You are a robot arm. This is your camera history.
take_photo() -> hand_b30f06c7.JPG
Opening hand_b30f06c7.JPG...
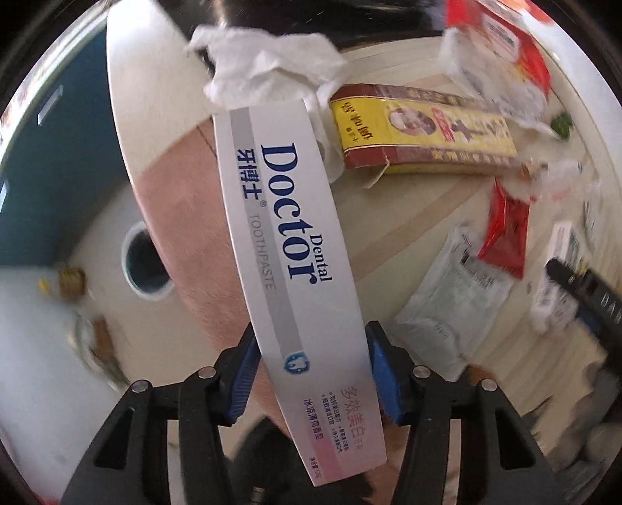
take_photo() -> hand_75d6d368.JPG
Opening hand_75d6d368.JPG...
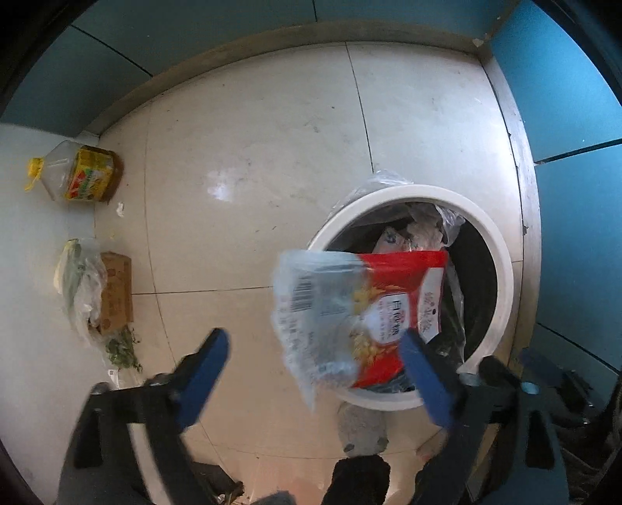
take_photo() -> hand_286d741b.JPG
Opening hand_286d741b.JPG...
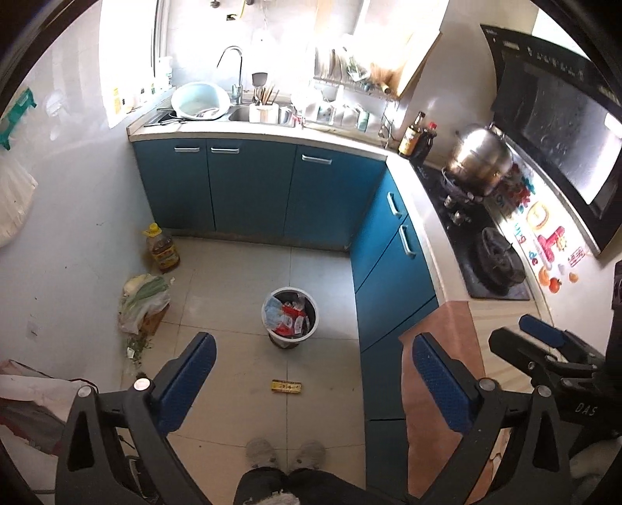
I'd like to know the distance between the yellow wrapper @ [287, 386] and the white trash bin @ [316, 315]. 39.7 cm
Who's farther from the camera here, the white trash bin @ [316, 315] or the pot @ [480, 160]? the white trash bin
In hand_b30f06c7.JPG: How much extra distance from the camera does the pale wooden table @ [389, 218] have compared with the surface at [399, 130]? 2.6 cm
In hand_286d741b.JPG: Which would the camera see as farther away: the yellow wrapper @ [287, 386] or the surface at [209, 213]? the surface at [209, 213]
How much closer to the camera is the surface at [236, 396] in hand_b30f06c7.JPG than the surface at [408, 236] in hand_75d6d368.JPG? 19.1 cm
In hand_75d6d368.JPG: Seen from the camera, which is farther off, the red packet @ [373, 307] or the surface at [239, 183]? the surface at [239, 183]
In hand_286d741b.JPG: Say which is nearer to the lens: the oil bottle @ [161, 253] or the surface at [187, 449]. the surface at [187, 449]
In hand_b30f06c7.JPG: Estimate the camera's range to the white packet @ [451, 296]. 14.0 cm
